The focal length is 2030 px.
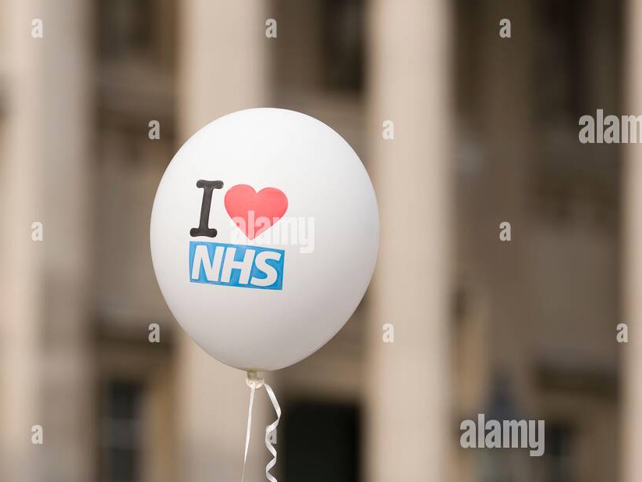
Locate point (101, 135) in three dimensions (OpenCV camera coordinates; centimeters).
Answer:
(-272, -131, 2518)

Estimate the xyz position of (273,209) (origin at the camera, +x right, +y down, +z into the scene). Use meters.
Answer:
(-0.23, -0.15, 9.73)

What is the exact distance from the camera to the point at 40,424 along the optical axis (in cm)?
2345

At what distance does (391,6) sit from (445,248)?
9.66ft

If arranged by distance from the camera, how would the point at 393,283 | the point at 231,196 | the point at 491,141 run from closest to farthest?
the point at 231,196, the point at 393,283, the point at 491,141

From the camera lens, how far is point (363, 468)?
100ft

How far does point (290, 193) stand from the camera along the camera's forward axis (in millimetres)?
9785

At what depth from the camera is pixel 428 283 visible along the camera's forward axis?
76.5 ft

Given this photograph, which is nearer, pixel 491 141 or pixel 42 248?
pixel 42 248

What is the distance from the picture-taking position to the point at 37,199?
78.2 ft

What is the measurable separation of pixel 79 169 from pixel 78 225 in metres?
0.69

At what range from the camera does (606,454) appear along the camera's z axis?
99.7 ft

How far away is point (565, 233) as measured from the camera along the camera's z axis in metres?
30.0

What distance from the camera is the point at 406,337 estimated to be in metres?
23.1

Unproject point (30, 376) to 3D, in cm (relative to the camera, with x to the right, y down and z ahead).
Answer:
(-337, 158, 2348)

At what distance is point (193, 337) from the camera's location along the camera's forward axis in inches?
399

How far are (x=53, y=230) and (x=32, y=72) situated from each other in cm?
194

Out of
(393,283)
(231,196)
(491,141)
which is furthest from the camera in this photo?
(491,141)

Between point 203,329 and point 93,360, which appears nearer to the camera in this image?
point 203,329

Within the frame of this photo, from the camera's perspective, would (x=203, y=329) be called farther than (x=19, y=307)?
No

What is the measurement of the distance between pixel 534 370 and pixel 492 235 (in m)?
2.07

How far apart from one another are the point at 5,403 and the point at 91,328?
1431 mm

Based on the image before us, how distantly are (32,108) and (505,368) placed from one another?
8.52 meters
